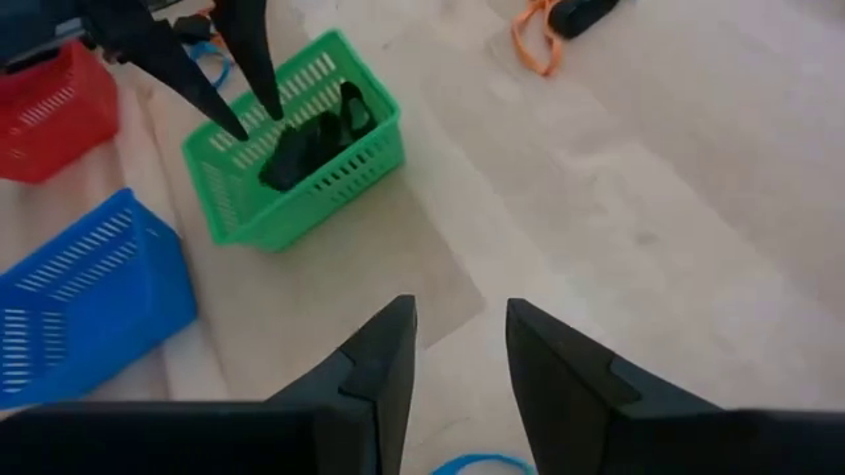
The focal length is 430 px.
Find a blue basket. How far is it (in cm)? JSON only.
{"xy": [98, 294], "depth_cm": 37.3}
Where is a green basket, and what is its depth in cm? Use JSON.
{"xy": [259, 217], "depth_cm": 27.7}
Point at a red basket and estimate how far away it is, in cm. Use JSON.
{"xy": [42, 120], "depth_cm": 41.3}
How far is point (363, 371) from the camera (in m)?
0.066
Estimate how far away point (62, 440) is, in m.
0.035
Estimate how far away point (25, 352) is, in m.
0.335
